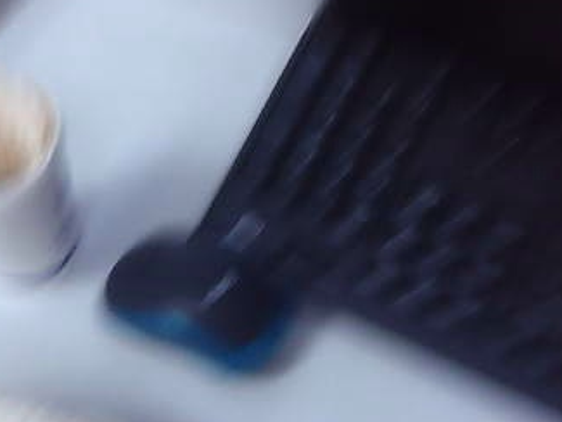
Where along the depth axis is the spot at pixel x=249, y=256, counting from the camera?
about 37.2 cm
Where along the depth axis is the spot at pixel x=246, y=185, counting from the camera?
about 39.5 cm
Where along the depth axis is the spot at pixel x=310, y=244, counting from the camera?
about 37.8 cm
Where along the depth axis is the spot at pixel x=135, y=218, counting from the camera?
about 41.6 cm
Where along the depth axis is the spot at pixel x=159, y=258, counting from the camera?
about 37.2 cm
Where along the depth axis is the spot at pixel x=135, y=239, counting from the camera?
about 40.9 cm
